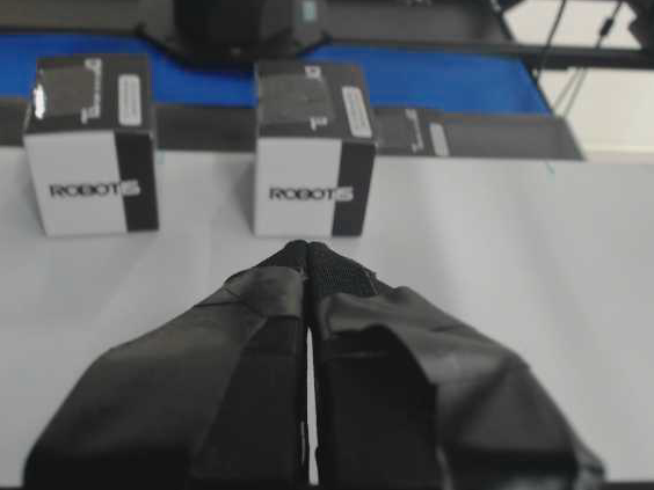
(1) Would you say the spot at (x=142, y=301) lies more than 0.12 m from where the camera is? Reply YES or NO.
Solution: YES
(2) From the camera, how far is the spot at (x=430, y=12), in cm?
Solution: ~70.3 cm
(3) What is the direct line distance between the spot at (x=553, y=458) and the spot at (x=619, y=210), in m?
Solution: ~0.307 m
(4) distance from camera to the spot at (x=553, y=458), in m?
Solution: ~0.060 m
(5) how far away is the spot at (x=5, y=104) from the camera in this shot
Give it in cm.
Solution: ~46.9 cm
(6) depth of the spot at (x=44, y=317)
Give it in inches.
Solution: ~10.4 in
